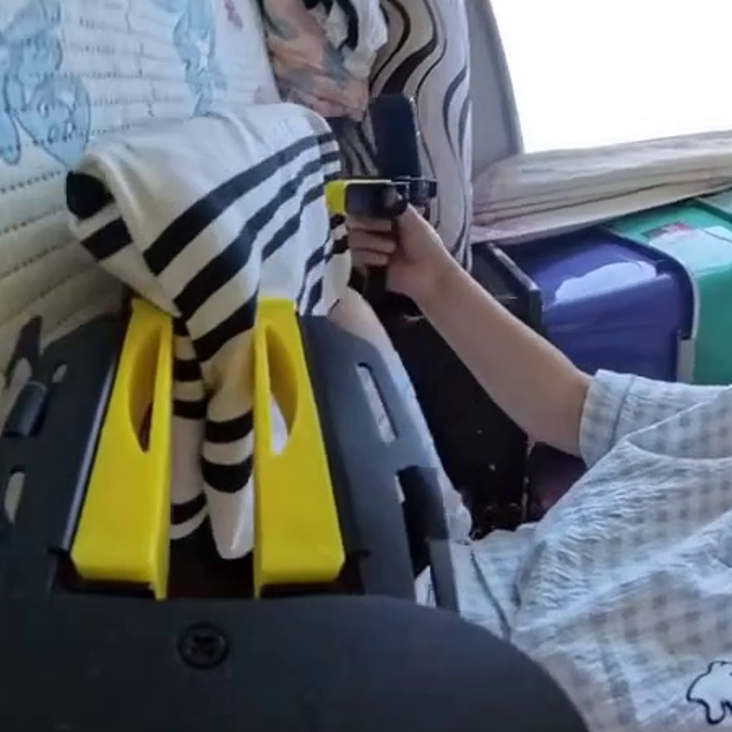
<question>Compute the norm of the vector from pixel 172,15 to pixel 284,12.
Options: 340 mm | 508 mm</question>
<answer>340 mm</answer>
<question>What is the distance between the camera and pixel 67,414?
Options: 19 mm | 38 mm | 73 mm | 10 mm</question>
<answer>73 mm</answer>
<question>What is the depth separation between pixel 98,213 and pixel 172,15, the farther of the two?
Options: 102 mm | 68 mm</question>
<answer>102 mm</answer>
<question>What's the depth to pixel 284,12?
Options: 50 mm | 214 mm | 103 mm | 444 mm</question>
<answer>444 mm</answer>
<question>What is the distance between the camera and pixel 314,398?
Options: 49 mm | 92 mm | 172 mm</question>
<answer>92 mm</answer>
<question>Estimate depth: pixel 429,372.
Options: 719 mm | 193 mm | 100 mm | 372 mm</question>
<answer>719 mm</answer>
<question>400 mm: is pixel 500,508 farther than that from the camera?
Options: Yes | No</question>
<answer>Yes</answer>
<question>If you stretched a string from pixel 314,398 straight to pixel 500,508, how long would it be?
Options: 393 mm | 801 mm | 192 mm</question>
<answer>801 mm</answer>
